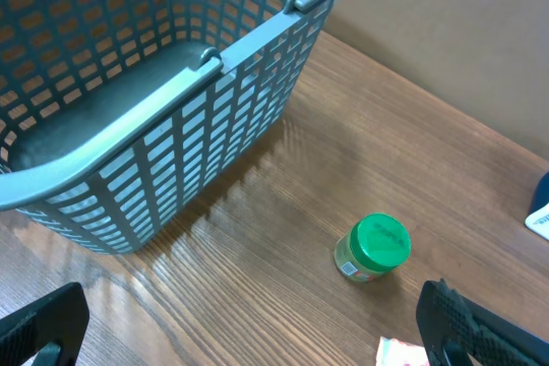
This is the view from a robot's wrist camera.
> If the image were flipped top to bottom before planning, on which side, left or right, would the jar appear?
right
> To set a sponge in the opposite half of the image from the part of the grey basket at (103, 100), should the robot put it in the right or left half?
right
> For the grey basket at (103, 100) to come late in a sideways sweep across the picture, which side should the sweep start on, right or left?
right
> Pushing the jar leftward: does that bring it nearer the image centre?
yes
